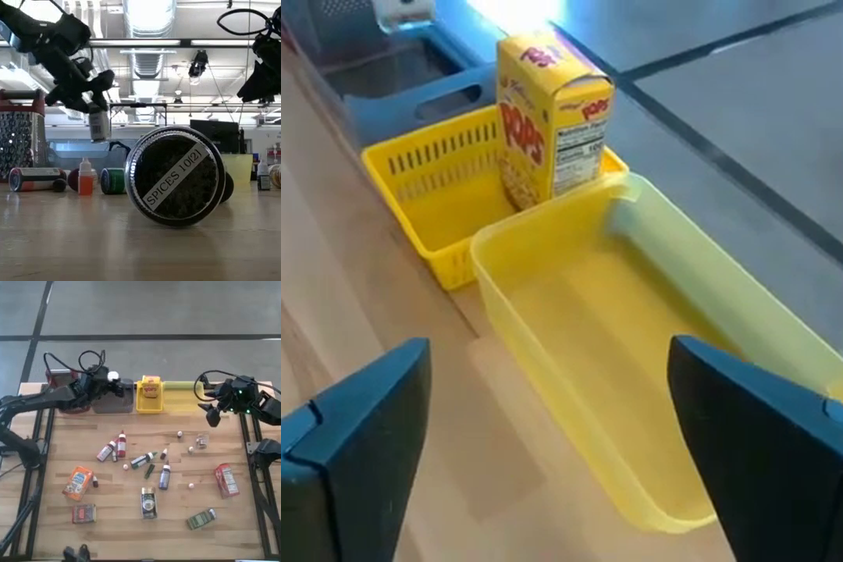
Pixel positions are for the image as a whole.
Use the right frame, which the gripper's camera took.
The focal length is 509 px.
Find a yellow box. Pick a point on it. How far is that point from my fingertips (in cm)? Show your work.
Where the fingertips would meet: at (563, 363), depth ≈ 10.9 cm
Yellow box: at (553, 116), depth ≈ 28.3 cm
Ahead = object depth - fingertip depth = 28.3 - 10.9 = 17.4 cm
Right of the fingertips ≈ 1.2 cm
Down from the fingertips ≈ -10.8 cm
Total distance = sqrt(ahead^2 + right^2 + down^2) = sqrt(17.4^2 + 1.2^2 + (-10.8)^2) = 20.5 cm
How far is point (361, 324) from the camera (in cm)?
33.1
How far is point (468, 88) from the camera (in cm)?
38.5
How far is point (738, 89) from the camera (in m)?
2.010
